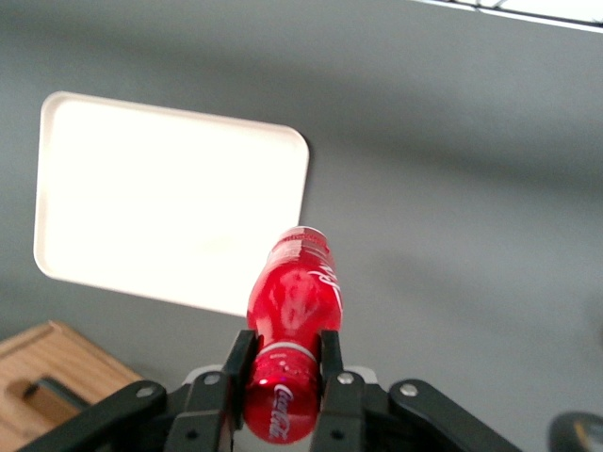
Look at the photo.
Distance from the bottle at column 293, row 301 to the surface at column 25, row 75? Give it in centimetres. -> ~58.4 cm
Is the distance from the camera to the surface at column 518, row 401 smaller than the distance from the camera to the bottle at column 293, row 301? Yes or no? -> no
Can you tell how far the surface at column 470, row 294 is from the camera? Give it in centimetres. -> ~49.9 cm
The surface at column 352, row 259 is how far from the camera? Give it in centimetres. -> ~50.6 cm
